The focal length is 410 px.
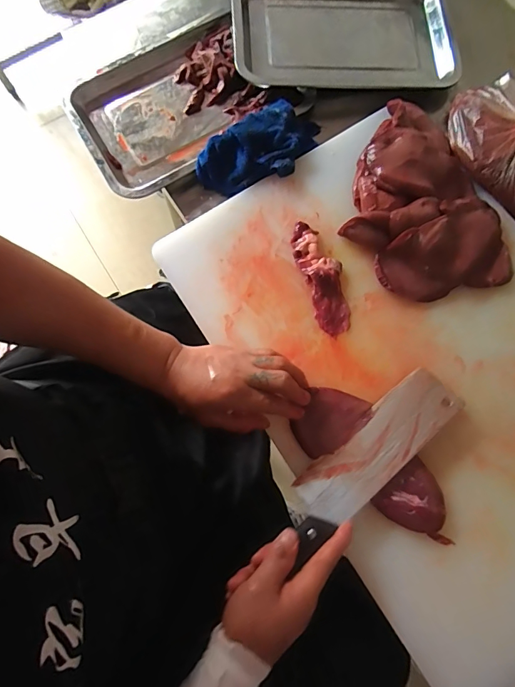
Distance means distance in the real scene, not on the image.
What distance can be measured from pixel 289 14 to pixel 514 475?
27.03 inches

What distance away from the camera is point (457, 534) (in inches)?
16.32

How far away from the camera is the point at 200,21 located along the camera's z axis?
0.598 m

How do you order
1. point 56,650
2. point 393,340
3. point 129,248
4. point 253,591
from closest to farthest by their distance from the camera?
point 56,650, point 253,591, point 393,340, point 129,248

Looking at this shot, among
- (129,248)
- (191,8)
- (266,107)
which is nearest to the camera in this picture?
(266,107)

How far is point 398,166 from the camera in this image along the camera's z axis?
0.491 metres

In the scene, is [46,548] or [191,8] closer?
[46,548]

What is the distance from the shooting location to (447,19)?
1.958ft

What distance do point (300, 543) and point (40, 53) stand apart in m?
1.671

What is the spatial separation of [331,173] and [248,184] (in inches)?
4.29

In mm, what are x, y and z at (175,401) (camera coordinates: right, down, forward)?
(-85, 60, 423)

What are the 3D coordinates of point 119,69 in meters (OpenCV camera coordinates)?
(-0.193, -0.383, 0.577)

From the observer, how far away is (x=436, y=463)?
434 millimetres

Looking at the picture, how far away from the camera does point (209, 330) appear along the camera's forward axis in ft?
1.592

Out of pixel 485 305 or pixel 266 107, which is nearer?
pixel 485 305

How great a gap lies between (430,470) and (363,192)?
334 mm

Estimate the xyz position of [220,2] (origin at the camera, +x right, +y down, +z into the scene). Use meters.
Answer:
(-0.054, -0.503, 0.611)

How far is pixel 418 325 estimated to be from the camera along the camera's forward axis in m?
0.477

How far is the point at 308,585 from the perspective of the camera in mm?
368

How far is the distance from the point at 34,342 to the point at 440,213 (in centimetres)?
46.3

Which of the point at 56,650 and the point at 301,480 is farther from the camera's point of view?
the point at 301,480

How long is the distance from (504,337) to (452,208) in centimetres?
16.3

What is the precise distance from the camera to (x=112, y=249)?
141.8 centimetres
